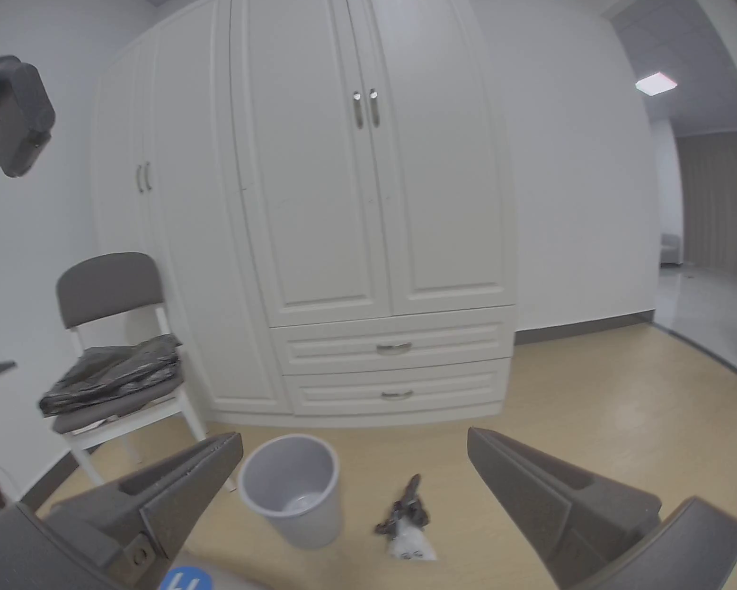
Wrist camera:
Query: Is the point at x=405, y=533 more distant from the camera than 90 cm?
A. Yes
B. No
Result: B
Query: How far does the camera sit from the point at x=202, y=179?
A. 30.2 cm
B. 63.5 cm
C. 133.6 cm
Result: B
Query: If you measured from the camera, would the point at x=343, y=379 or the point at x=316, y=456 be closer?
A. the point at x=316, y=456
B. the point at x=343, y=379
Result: A
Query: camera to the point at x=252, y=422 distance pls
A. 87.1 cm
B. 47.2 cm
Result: A
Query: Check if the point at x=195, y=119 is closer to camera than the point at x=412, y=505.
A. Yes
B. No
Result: B
